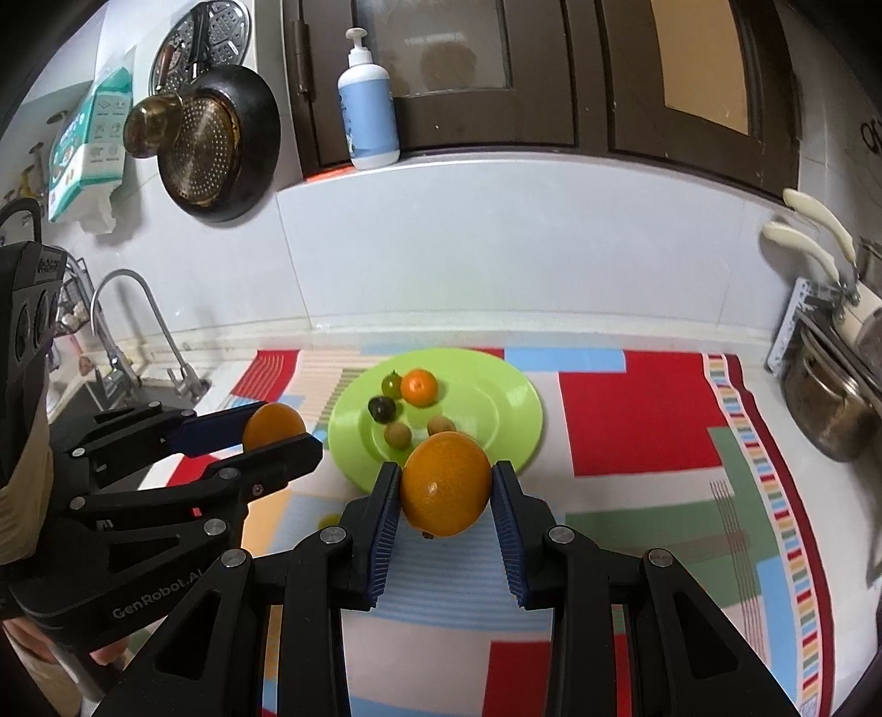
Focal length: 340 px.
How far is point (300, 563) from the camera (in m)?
0.06
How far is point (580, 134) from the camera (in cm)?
30.7
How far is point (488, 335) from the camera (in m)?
0.42
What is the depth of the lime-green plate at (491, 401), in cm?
35.0
